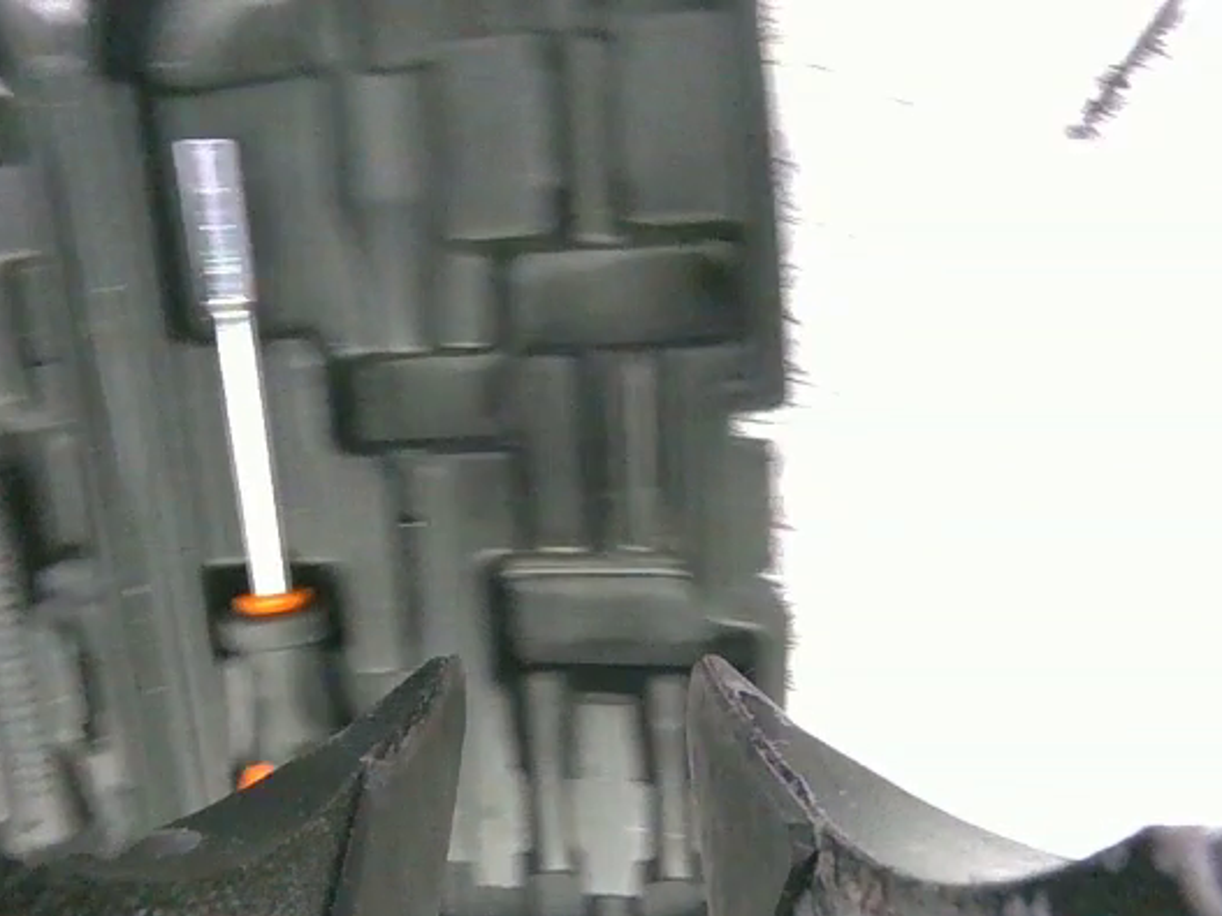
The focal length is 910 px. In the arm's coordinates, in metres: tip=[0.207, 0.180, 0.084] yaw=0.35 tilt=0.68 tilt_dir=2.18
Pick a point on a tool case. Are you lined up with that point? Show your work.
Tool case: pixel (511, 195)
Going straight down, the gripper lands at: (627, 597)
Error right in the image ≈ -0.025 m
Error up in the image ≈ 0.085 m
Image right, in the arm's axes = (cos(yaw), sin(yaw)) = (cos(0.35), sin(0.35)) = (0.939, 0.343)
Image up, in the arm's axes = (-sin(yaw), cos(yaw)) = (-0.343, 0.939)
Move = error right × image right + error up × image up = -0.025 × (0.939, 0.343) + 0.085 × (-0.343, 0.939) = (-0.053, 0.071) m
New position = tip + move = (0.207, 0.180) + (-0.053, 0.071) = (0.154, 0.251) m
Distance to move = √((-0.053)² + 0.071²) = 0.089 m
Lined up (within 0.02 m)? 0.089 ≥ 0.02, so no
